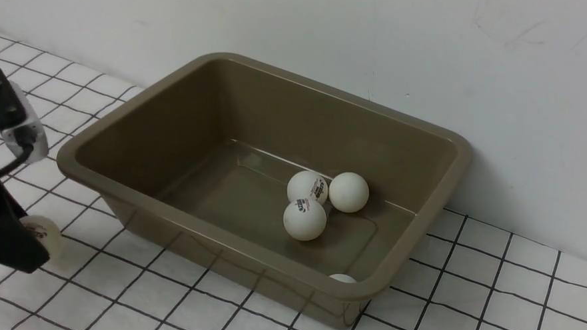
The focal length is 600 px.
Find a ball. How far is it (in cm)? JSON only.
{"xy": [304, 217], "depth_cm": 54.7}
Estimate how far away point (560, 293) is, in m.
0.55
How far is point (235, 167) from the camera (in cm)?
63.4
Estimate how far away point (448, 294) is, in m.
0.54
